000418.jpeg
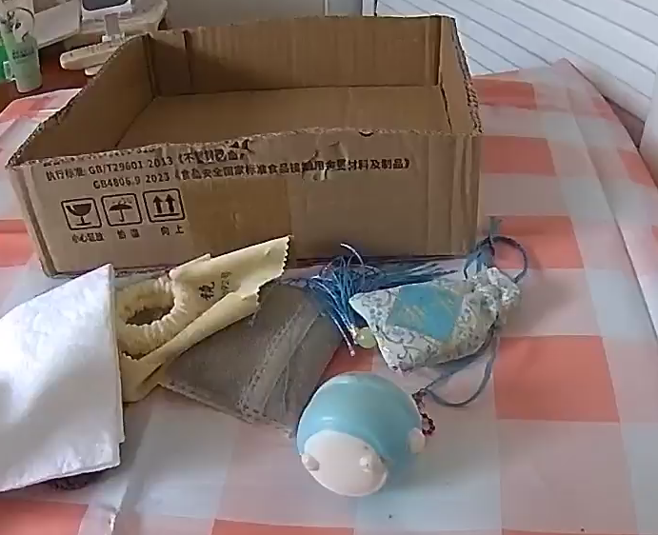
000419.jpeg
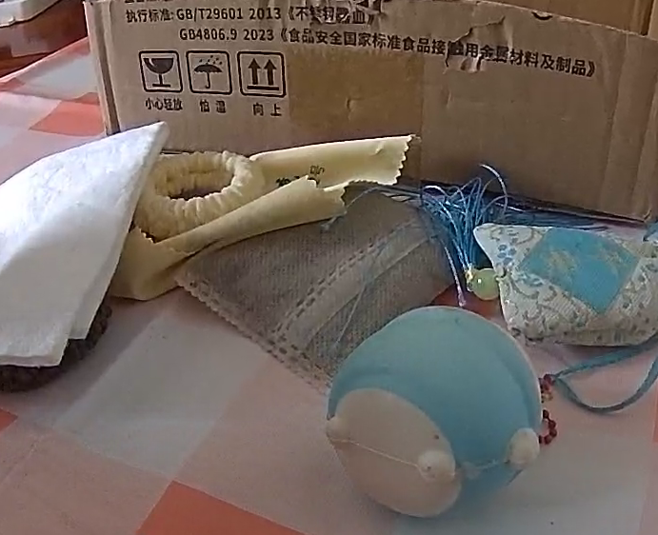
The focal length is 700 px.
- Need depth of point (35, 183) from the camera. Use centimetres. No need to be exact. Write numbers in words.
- Twenty-six centimetres
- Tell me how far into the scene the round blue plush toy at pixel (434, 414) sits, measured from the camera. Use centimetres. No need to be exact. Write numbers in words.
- Fourteen centimetres
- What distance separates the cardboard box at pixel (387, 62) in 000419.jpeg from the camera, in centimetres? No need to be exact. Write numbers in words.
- Twenty-six centimetres
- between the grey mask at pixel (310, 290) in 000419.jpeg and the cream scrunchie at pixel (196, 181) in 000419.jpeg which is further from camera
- The cream scrunchie
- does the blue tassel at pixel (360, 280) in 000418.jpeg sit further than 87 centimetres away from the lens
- No
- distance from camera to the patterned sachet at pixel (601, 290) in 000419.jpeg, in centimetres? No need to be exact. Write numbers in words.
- Twenty centimetres
